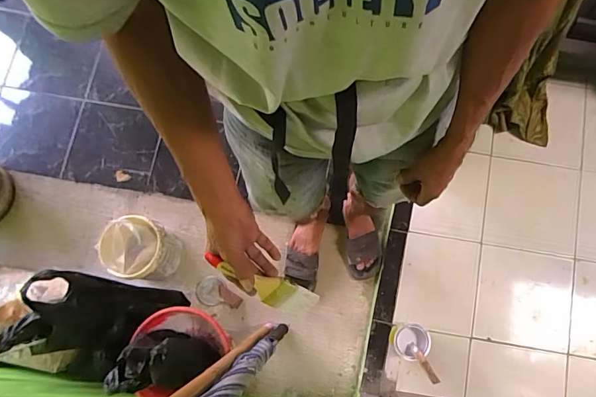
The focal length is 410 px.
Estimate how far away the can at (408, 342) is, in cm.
124.9
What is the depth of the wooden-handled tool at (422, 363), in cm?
115.1
